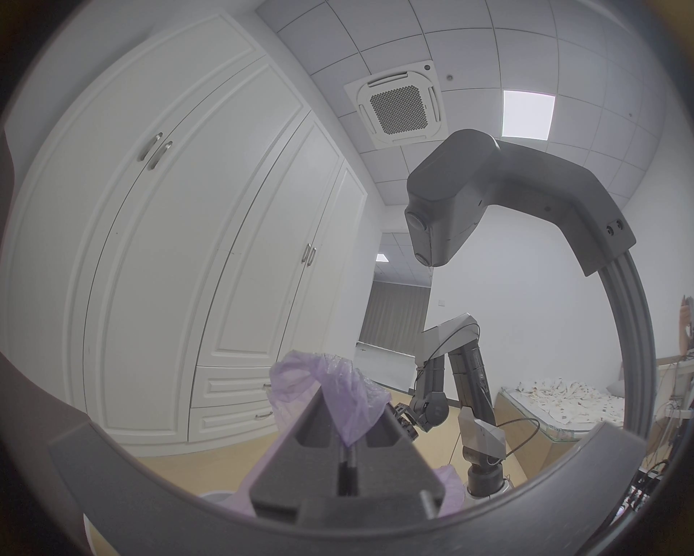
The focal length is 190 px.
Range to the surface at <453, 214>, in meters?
0.110
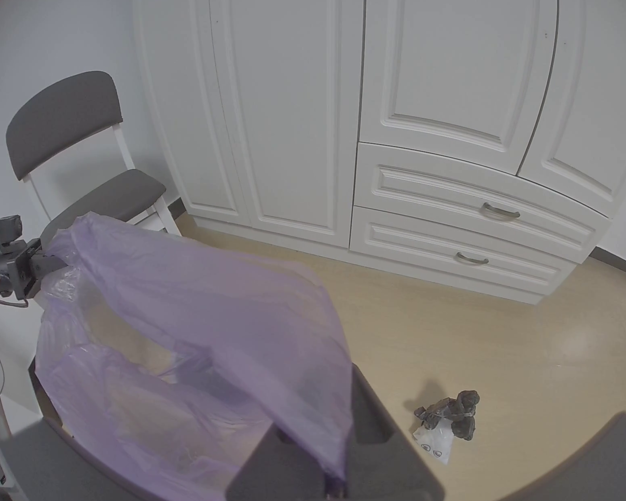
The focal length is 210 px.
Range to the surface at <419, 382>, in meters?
0.456
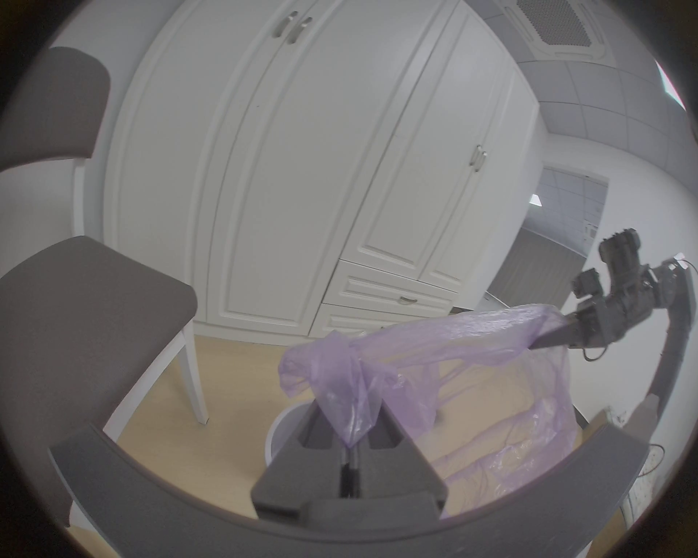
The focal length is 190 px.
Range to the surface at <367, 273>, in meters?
0.702
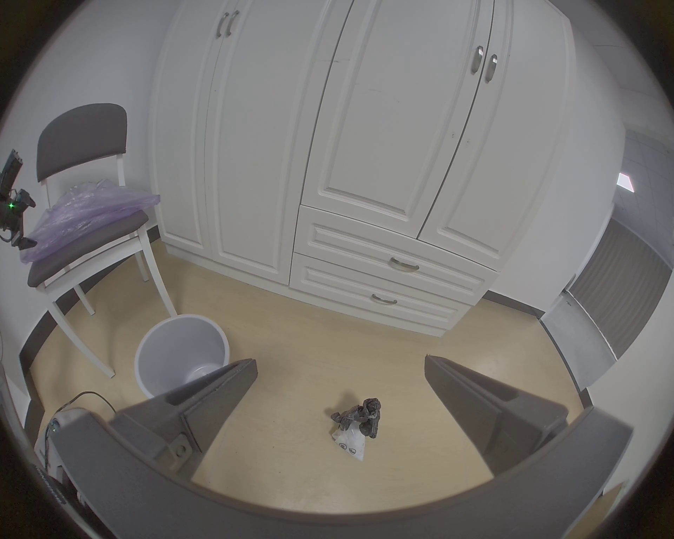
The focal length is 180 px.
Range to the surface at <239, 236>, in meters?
0.672
